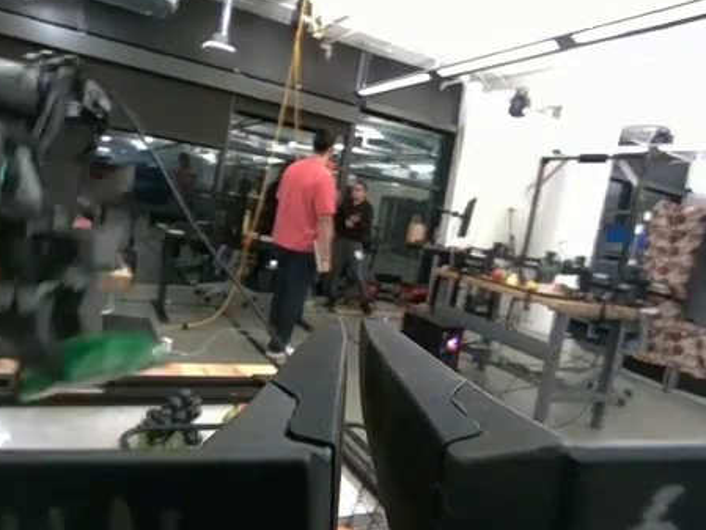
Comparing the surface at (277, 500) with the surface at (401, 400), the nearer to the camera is the surface at (277, 500).
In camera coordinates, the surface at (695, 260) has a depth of 173.5 centimetres.
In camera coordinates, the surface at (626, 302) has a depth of 147.8 centimetres.
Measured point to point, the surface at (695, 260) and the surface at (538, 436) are 199.7 centimetres apart.
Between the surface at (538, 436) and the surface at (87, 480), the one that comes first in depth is the surface at (87, 480).
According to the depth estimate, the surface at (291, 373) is 7.7 centimetres from the camera.
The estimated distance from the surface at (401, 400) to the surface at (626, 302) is 159.6 centimetres.
